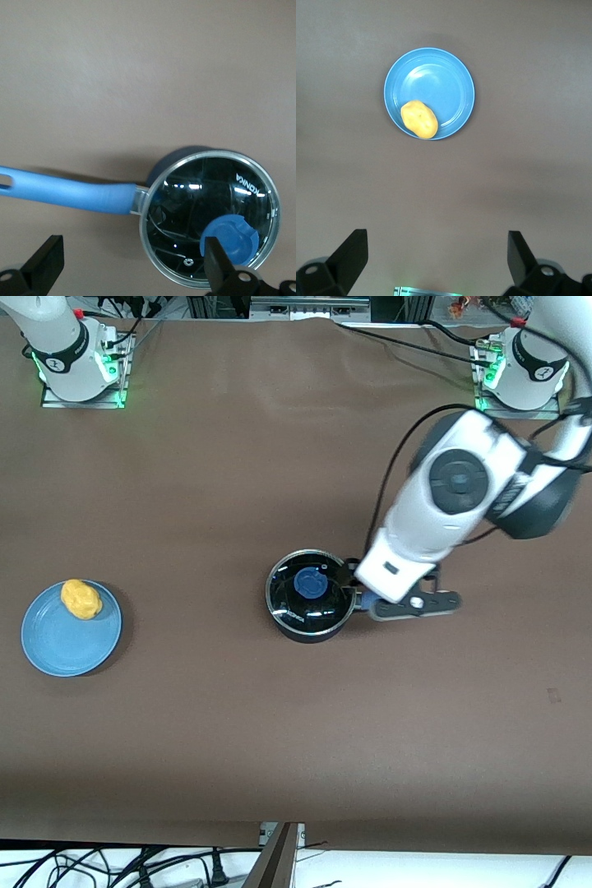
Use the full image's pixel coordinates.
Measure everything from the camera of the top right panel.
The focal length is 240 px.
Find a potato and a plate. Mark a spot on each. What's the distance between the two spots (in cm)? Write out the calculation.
Potato: pixel (418, 119), depth ≈ 50.6 cm
Plate: pixel (447, 73), depth ≈ 53.0 cm
Gap in the image plane ≈ 12.0 cm
Depth gap = 53.0 - 50.6 = 2.4 cm
Distance = sqrt(gap in the image plane^2 + depth gap^2) = sqrt(12.0^2 + 2.4^2) = 12.2 cm
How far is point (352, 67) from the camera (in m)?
0.530
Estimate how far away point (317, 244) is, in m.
0.629
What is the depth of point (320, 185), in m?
0.591
